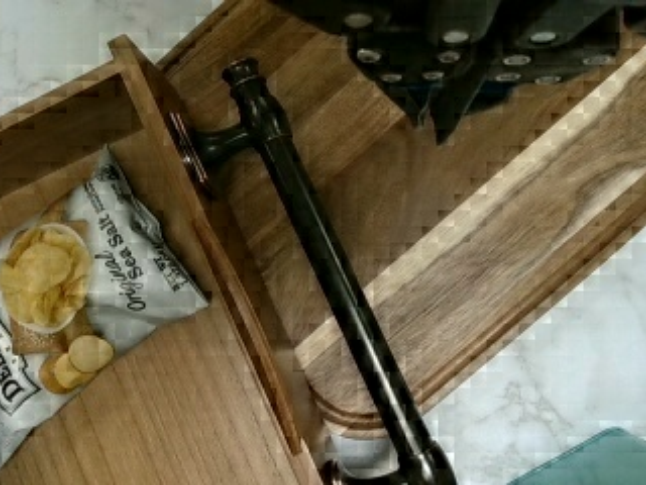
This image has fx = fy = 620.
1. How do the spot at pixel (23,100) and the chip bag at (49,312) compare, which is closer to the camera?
chip bag at (49,312)
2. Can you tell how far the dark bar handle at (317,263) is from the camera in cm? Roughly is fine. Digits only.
37
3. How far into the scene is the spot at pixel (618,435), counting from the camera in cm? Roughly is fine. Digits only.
41
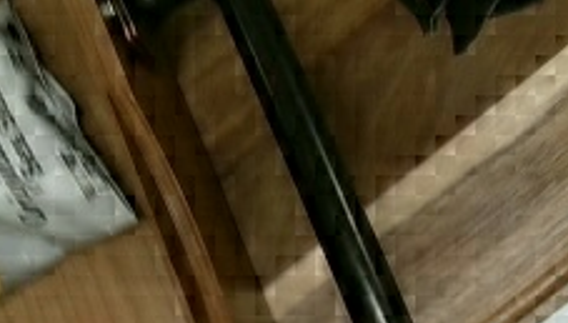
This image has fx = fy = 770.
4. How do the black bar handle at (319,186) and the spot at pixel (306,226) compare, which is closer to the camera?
black bar handle at (319,186)
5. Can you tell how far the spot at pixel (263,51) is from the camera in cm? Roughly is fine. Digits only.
31
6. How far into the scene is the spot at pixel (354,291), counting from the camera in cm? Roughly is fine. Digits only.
30
